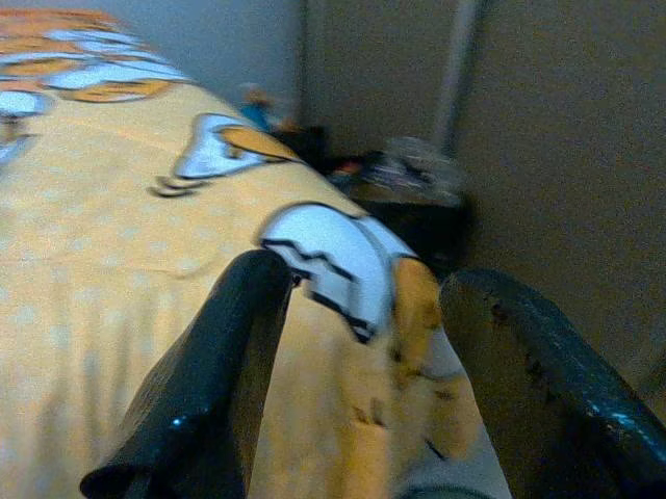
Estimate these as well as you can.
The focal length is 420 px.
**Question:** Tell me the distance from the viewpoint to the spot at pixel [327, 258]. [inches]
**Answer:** 12.7 in

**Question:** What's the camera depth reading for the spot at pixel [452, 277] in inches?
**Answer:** 4.1 in

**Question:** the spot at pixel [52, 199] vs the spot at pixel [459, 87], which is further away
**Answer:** the spot at pixel [459, 87]

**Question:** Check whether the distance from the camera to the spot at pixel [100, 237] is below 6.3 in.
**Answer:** no

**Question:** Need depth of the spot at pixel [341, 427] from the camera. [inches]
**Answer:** 13.0 in

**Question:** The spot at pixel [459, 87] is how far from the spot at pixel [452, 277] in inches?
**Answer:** 41.9 in

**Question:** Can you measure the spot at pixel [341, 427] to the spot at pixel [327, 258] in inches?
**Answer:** 5.2 in

